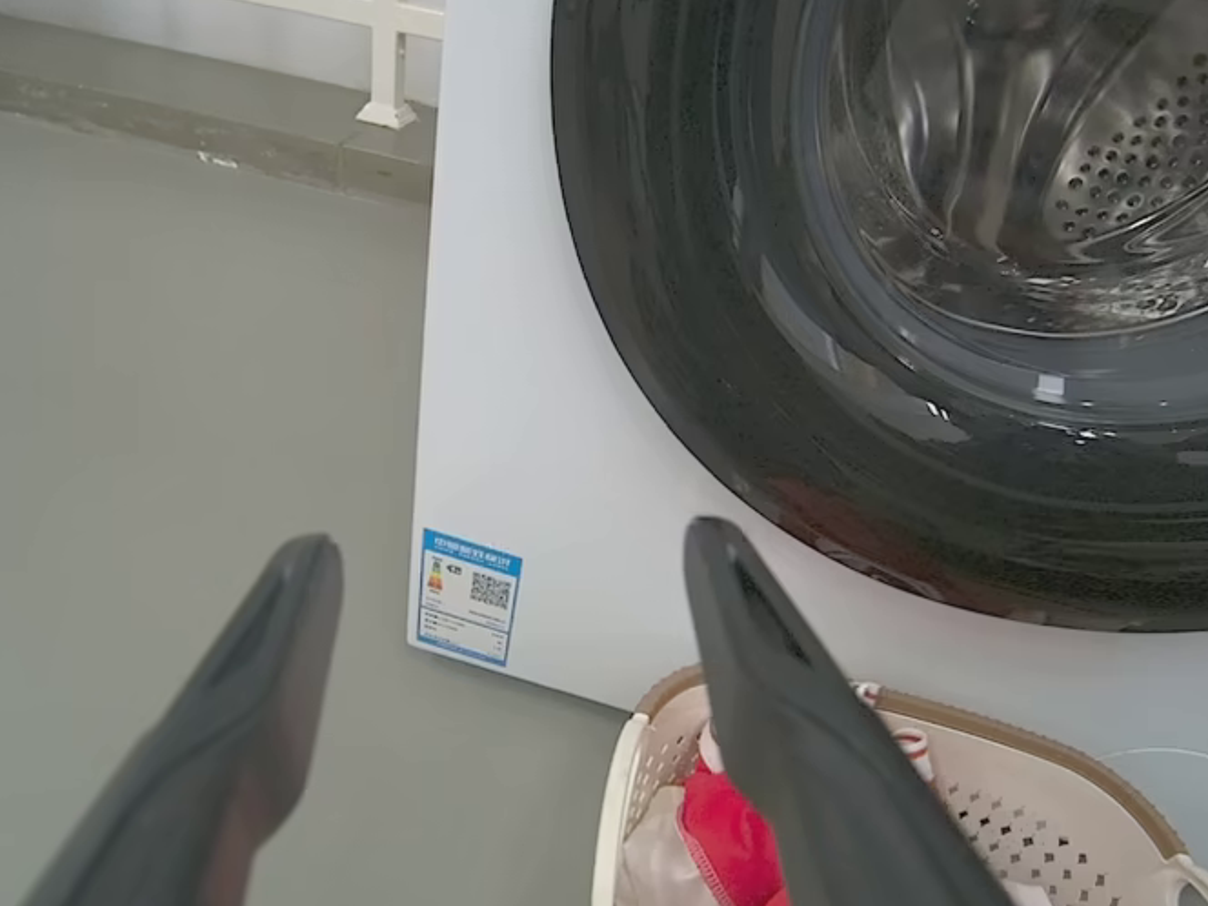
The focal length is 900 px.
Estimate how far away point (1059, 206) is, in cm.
38.2
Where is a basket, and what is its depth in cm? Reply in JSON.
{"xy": [1068, 832], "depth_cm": 43.9}
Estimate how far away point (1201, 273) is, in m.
0.371
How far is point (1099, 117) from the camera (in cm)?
36.3
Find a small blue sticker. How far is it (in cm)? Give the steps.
Pixel: (470, 577)
Edge pixels: (421, 590), (514, 606)
Apparent size = √((514 − 421)² + (606 − 590)²) = 94 px
True size ≈ 5.5 cm
Depth = focal length × true size ÷ apparent size = 900 × 5.5 ÷ 94 = 52.7 cm
